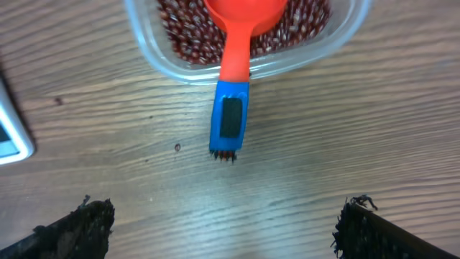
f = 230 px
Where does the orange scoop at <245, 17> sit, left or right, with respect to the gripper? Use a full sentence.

Aligning the TCP with the orange scoop at <245, 17> requires a shift to the right.

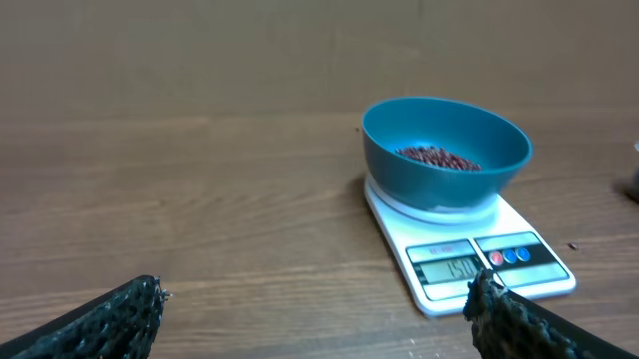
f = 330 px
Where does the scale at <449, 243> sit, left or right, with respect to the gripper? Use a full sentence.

Aligning the TCP with the scale at <449, 243> requires a shift to the right.

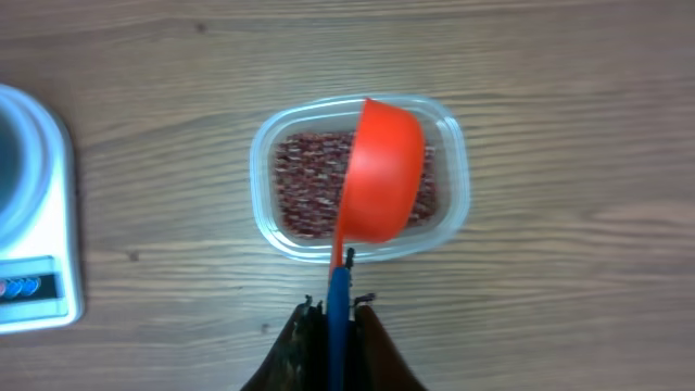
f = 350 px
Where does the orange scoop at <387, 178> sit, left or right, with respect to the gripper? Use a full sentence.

Aligning the TCP with the orange scoop at <387, 178> requires a shift to the right.

